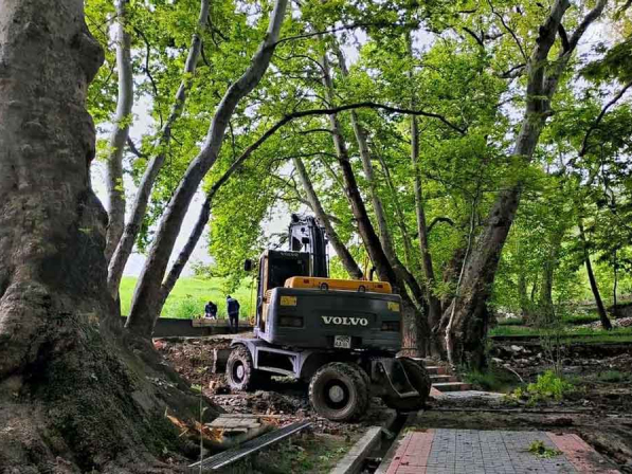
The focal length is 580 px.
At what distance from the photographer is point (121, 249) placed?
9286 mm

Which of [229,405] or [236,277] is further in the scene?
[236,277]

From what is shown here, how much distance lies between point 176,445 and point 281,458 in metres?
1.37

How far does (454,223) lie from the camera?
833 inches

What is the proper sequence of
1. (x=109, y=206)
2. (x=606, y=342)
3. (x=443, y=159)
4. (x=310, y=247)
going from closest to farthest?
(x=109, y=206) < (x=310, y=247) < (x=443, y=159) < (x=606, y=342)

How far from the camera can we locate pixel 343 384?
9961mm

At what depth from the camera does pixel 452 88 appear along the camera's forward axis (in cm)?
1588

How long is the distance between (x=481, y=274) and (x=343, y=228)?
7210 mm

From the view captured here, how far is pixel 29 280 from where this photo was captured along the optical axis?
204 inches

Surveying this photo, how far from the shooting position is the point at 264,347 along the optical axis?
38.4 feet

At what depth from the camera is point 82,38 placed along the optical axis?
6.23 m

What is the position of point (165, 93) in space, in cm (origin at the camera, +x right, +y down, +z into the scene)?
(-339, -323, 1304)

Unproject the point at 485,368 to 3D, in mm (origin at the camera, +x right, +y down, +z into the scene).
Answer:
(4728, 3680, 16145)

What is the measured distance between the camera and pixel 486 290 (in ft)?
50.8

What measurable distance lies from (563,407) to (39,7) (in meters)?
11.0

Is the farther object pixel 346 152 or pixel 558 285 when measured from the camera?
pixel 346 152

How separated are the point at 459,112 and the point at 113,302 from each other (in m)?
12.3

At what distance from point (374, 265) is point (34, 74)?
12877mm

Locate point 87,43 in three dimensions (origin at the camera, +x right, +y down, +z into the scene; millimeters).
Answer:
(-2481, -2096, 6271)

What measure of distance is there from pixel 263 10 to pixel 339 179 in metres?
9.44

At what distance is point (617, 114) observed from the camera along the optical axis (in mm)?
11029

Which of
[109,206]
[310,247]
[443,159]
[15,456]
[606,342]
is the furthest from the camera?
[606,342]

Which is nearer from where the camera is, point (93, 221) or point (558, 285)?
point (93, 221)
